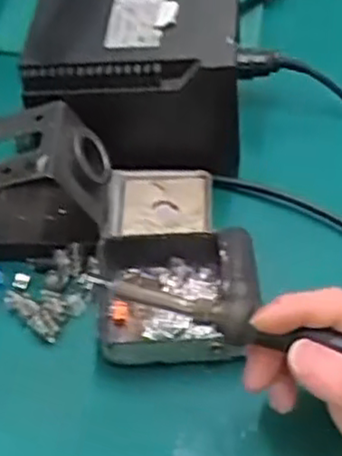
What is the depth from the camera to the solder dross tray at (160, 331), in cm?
41.7
